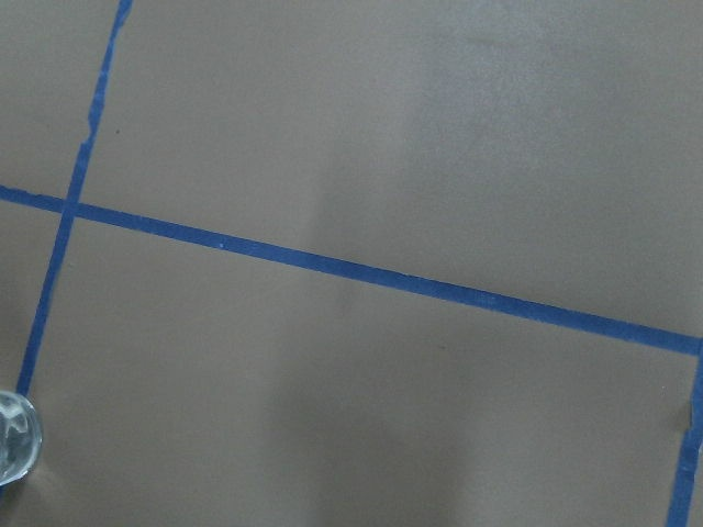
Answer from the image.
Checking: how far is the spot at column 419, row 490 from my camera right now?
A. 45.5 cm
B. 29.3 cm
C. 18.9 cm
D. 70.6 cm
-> B.
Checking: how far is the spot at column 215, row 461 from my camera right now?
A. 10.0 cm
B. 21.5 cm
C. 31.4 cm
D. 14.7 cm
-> C.
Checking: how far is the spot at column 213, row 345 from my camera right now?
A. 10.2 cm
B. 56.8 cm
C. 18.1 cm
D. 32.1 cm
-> D.
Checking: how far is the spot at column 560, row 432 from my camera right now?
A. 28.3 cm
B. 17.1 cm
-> A.
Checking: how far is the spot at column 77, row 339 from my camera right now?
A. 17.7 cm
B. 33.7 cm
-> B.
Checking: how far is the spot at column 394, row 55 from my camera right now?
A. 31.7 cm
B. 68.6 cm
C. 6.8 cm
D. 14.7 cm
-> A.
